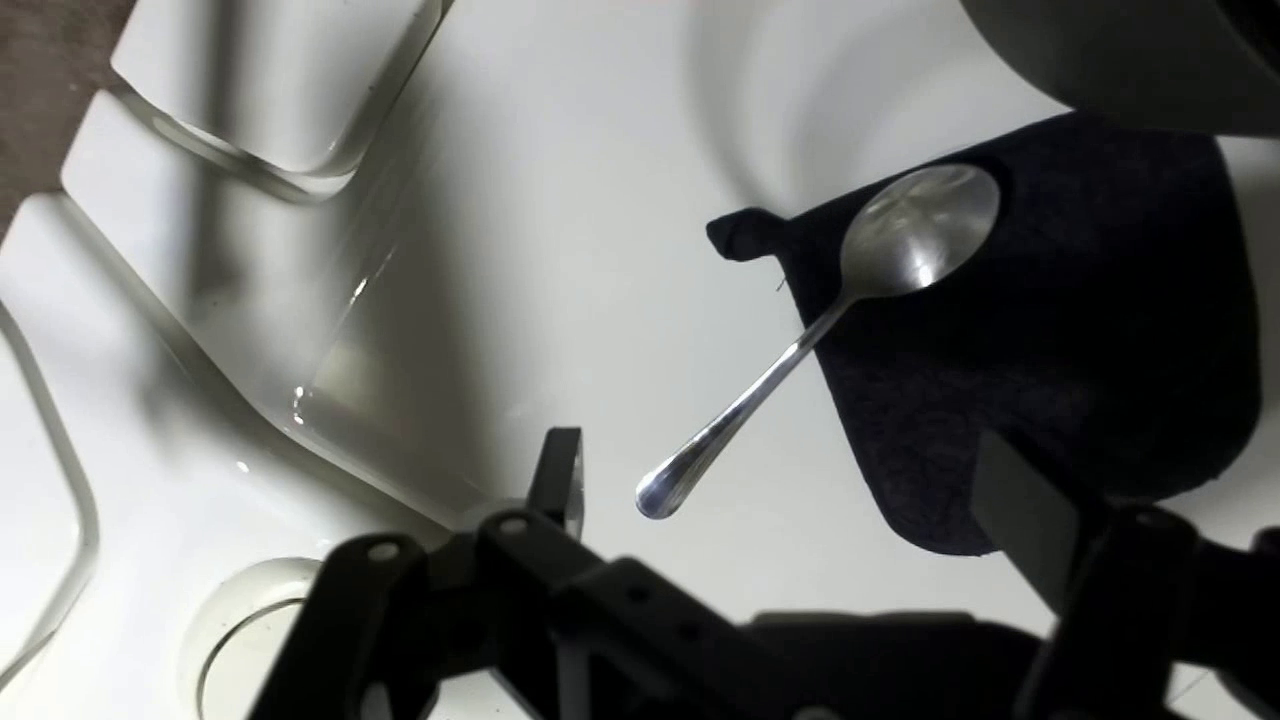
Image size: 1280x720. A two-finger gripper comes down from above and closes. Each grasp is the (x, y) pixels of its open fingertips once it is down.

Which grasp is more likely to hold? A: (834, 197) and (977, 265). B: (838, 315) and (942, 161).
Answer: A

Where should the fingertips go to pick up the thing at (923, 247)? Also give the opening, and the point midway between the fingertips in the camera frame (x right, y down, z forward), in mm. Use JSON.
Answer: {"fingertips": [[891, 131], [921, 317]], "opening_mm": 66, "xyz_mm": [90, -47, 253]}

